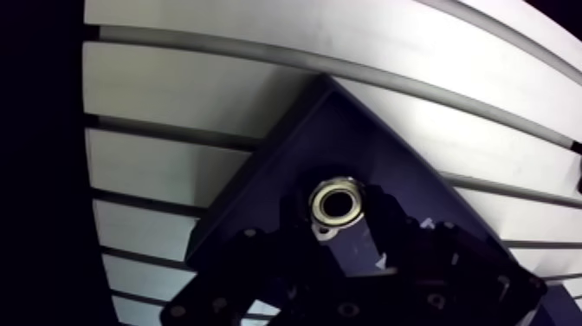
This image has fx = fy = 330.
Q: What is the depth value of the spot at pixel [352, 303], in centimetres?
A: 8
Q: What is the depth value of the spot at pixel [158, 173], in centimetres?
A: 18
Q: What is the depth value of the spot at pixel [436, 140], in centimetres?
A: 18
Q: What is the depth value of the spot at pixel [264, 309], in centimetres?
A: 25
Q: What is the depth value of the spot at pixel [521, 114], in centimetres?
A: 17
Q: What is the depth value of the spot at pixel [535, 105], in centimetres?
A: 17
